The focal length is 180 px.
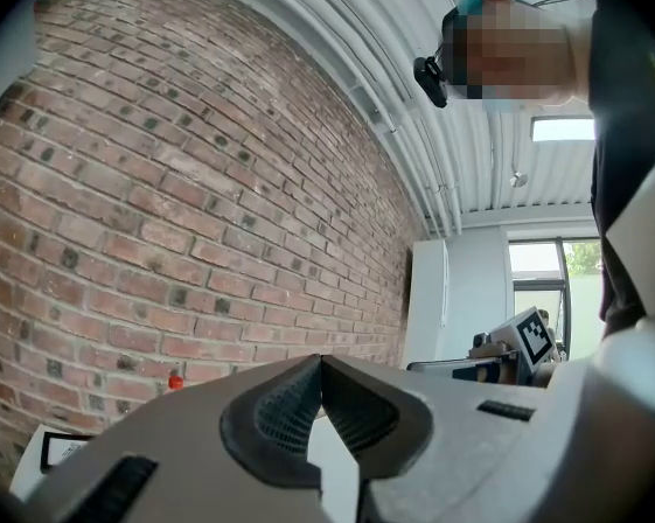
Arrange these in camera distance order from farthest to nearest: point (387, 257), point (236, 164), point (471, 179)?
point (471, 179)
point (387, 257)
point (236, 164)

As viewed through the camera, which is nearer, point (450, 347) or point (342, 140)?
point (342, 140)

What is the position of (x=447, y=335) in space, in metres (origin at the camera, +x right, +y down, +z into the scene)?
(1.584, 0.946, 1.963)

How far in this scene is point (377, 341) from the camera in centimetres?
102.4

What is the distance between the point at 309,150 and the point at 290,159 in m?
0.13

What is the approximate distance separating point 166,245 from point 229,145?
0.32m

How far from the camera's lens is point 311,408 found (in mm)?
86

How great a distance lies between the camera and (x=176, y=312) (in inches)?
11.97

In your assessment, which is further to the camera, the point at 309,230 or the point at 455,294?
the point at 455,294

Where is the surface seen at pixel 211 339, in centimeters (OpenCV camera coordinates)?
(-28.2, 18.9, 35.7)

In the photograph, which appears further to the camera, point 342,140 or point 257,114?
point 342,140

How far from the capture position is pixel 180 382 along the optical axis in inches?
9.88

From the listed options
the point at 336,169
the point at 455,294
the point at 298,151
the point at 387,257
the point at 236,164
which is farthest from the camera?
the point at 455,294

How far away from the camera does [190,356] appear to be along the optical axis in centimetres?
31.1

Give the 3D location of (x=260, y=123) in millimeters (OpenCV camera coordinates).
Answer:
(-213, -465, 482)

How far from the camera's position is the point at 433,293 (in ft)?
4.10

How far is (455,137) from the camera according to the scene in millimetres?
1339

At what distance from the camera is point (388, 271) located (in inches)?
45.76

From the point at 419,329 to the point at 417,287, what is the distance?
1.085ft

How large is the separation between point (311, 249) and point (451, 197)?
1.81 metres

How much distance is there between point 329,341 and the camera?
2.248ft

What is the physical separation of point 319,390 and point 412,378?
0.188 ft

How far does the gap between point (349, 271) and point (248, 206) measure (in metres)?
0.52
